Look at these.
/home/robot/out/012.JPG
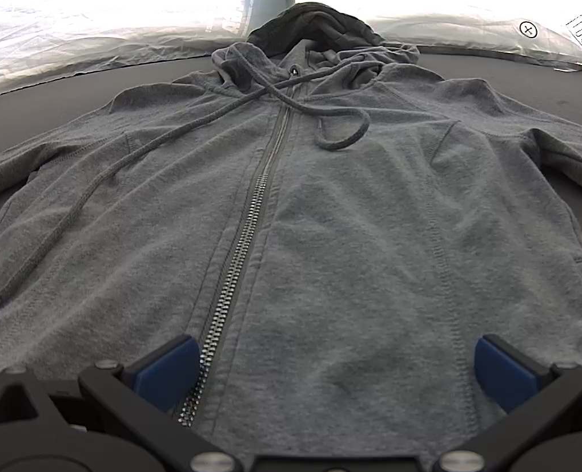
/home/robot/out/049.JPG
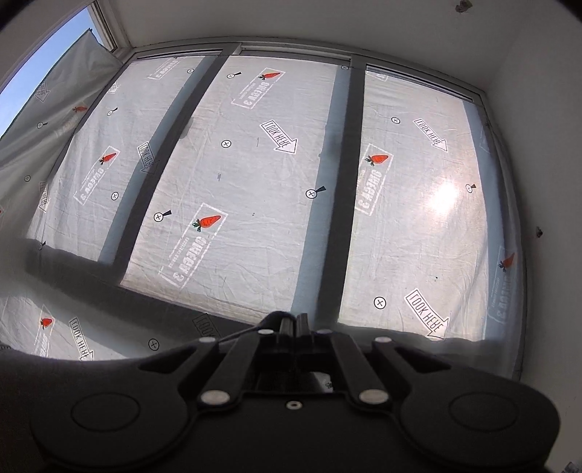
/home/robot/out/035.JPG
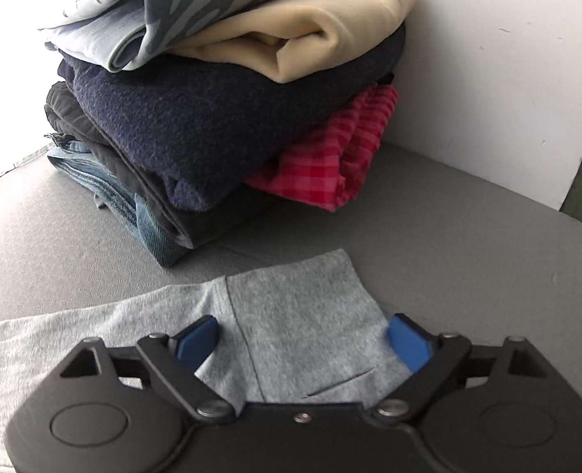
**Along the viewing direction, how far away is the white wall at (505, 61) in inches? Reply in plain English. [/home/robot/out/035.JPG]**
The z-distance from the camera to the white wall at (505, 61) is 7.1 in.

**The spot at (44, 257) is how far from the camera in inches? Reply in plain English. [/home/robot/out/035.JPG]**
Seen from the camera, the spot at (44, 257) lies at a depth of 7.8 in.

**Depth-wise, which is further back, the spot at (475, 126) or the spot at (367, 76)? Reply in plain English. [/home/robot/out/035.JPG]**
Looking at the spot at (475, 126) and the spot at (367, 76), the one further back is the spot at (475, 126).

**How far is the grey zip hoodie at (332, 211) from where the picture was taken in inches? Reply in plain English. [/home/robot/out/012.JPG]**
The distance between the lens and the grey zip hoodie at (332, 211) is 8.6 in.

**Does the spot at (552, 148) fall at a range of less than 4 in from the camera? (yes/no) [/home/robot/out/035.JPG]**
no

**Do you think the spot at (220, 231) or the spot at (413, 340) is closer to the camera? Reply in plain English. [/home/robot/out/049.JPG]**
Comparing how far the spot at (220, 231) and the spot at (413, 340) are from the camera, the nearer is the spot at (413, 340).

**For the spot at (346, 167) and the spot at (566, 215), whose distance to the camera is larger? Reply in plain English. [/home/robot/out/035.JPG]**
Of the spot at (346, 167) and the spot at (566, 215), the more distant from the viewpoint is the spot at (566, 215).

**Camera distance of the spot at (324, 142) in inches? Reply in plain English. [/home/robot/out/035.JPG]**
The spot at (324, 142) has a depth from the camera of 6.2 in.

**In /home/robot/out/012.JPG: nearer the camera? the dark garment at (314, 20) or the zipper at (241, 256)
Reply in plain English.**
Between the dark garment at (314, 20) and the zipper at (241, 256), the lens is nearest to the zipper.

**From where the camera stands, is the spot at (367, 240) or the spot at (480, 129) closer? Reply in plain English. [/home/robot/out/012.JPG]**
Comparing the spot at (367, 240) with the spot at (480, 129), the nearer to the camera is the spot at (367, 240).

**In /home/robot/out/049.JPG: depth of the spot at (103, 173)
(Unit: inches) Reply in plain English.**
The distance between the camera and the spot at (103, 173) comes out to 27.1 in.

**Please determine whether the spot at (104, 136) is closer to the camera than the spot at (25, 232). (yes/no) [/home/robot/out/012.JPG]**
no

